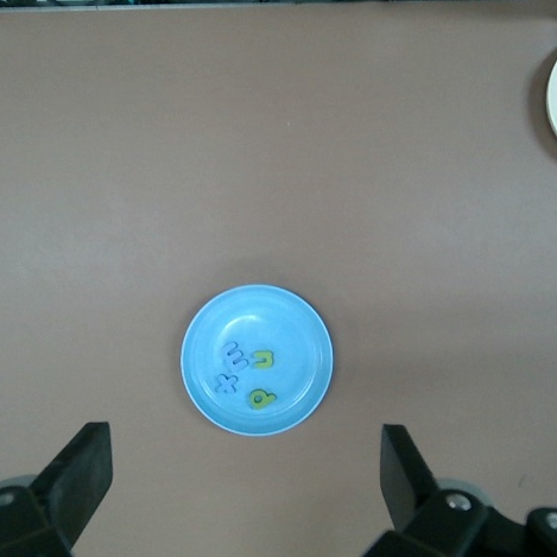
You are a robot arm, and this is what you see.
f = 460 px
Question: Any idea how wide the blue plate at 255,352 is?
Answer: 19.7 centimetres

Question: From where this photo was taken, how far away is the blue plate at 255,352?
Answer: 62.4 centimetres

